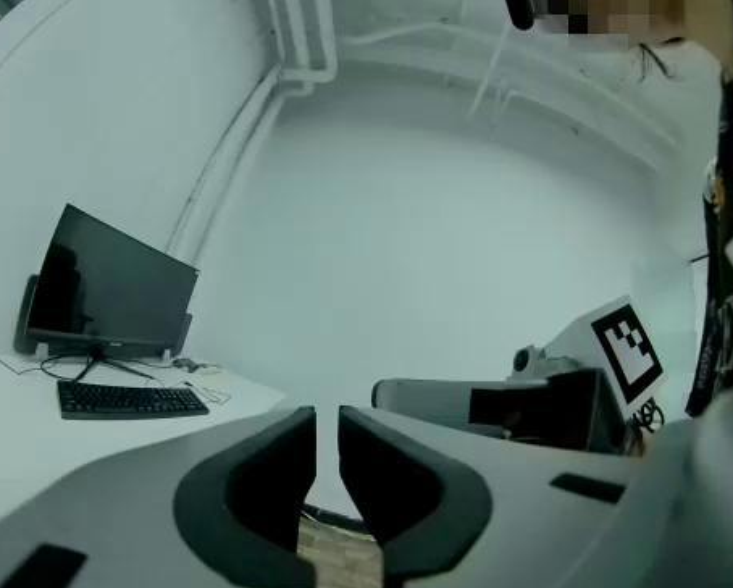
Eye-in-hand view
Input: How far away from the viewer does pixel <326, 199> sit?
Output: The camera is separated from pixel <326, 199> by 146.0 cm.
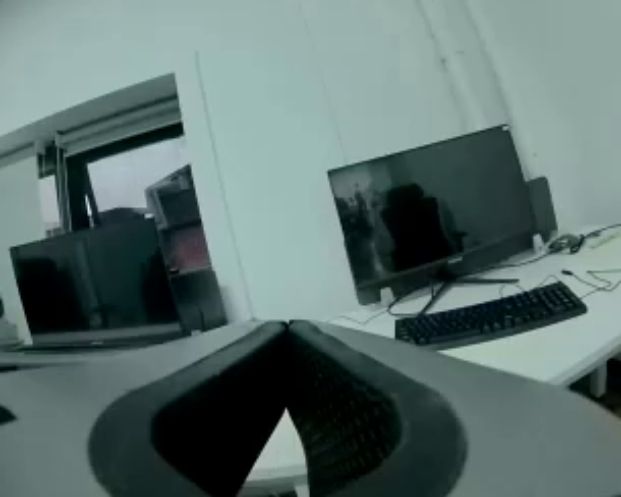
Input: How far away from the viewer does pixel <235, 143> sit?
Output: The camera is separated from pixel <235, 143> by 109.2 cm.
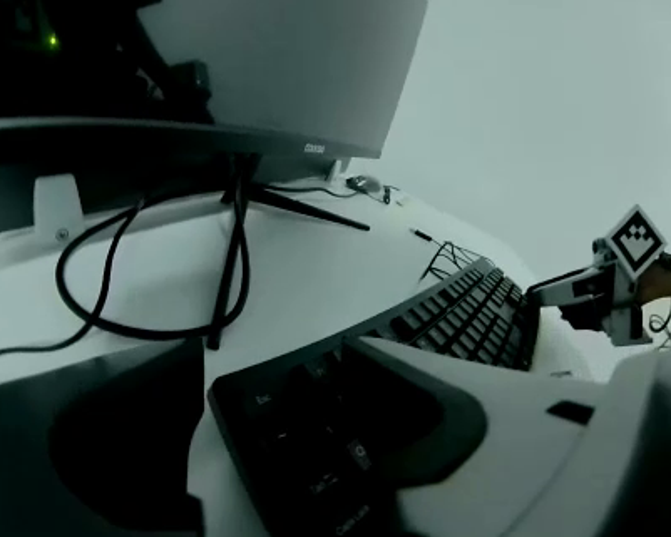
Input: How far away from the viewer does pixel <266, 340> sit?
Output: The camera is separated from pixel <266, 340> by 17.3 cm.
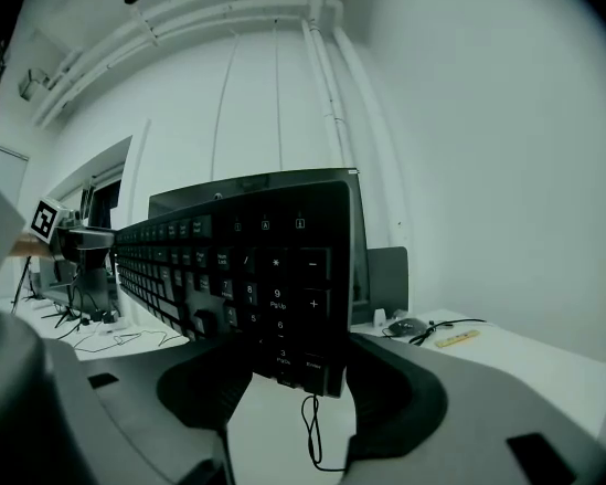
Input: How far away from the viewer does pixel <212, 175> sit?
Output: The camera is separated from pixel <212, 175> by 65.9 cm.
